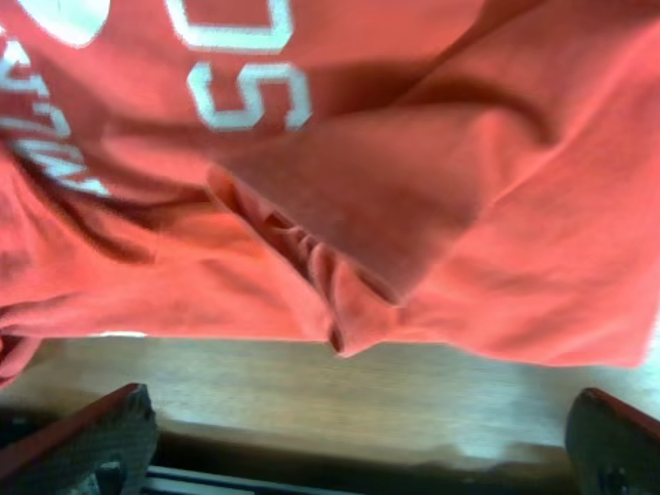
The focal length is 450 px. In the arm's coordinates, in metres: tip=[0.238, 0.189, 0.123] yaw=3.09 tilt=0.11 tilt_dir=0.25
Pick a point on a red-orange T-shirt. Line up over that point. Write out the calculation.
Red-orange T-shirt: at (351, 173)
Spot straight below the gripper: (383, 252)
Gap right in the picture ≈ -0.014 m
Gap up in the picture ≈ 0.024 m
Picture right, in the arm's axes = (cos(yaw), sin(yaw)) = (cos(3.09), sin(3.09)) = (-0.999, 0.052)
Picture up, in the arm's axes = (-sin(yaw), cos(yaw)) = (-0.052, -0.999)
Move = gap right · picture right + gap up · picture up = -0.014 · (-0.999, 0.052) + 0.024 · (-0.052, -0.999) = (0.013, -0.025) m
Target = tip + move = (0.238, 0.189) + (0.013, -0.025) = (0.251, 0.164) m
Length of the move = √(0.013² + (-0.025)²) = 0.028 m
Lined up already (within 0.02 m)? 0.028 ≥ 0.02, so no
